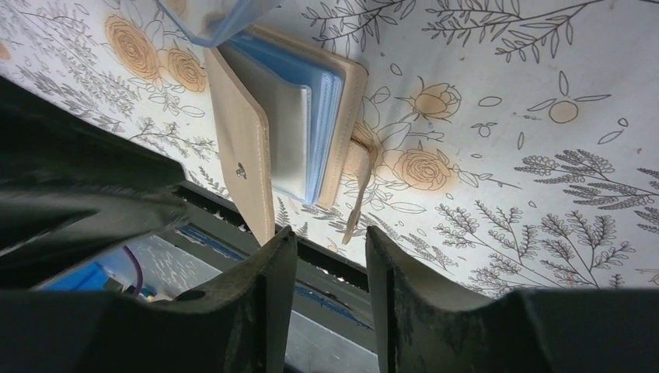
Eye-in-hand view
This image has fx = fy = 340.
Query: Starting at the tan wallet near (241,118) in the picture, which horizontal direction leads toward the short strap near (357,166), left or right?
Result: right
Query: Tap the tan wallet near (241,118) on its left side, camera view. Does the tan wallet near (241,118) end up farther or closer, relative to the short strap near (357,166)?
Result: closer
